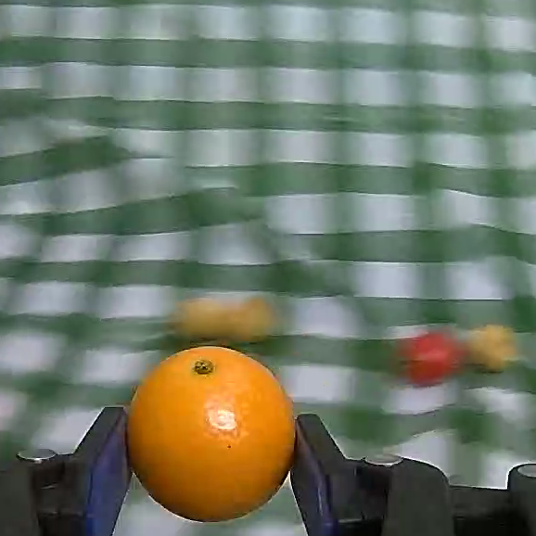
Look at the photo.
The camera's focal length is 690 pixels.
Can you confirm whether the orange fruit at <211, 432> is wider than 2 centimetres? yes
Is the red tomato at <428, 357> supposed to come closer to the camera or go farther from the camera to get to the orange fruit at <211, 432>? closer
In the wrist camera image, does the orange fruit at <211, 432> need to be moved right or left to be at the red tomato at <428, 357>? right
